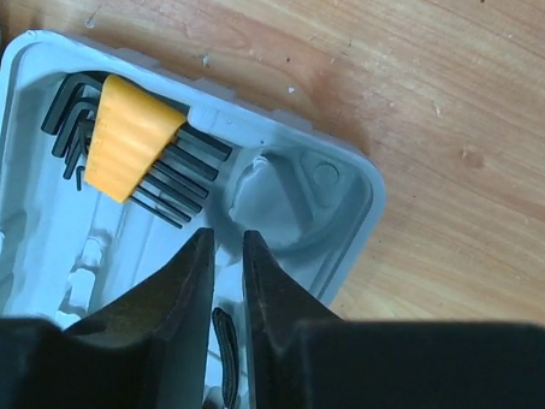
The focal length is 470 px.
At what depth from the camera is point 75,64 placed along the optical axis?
131 millimetres

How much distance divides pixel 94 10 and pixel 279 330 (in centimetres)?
12.2

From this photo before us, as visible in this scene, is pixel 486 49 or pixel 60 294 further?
pixel 60 294

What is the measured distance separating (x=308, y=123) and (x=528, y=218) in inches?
3.33

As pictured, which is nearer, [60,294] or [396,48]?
[396,48]

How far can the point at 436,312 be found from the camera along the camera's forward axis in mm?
186

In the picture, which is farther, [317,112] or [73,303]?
[73,303]

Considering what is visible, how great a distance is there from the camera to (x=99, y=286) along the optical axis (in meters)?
0.175

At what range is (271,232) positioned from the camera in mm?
160

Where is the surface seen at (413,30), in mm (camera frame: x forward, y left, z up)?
(140, -42, 52)

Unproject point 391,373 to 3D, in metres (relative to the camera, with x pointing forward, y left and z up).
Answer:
(0.032, -0.008, -0.011)

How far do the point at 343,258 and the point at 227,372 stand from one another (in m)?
0.072

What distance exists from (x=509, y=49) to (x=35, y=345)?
0.493 ft

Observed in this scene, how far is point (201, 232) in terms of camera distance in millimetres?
144

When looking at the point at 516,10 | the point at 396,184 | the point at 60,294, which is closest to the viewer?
the point at 516,10

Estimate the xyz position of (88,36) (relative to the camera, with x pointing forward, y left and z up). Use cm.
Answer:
(14.8, 6.0, 5.5)

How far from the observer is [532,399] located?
32 millimetres

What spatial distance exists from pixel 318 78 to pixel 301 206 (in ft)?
0.137

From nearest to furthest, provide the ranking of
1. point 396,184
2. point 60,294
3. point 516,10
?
1. point 516,10
2. point 396,184
3. point 60,294

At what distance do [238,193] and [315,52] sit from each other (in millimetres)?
51

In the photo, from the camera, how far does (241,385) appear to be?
19.5cm

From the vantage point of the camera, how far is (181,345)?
7.8 centimetres

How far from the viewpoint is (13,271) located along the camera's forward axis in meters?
0.181
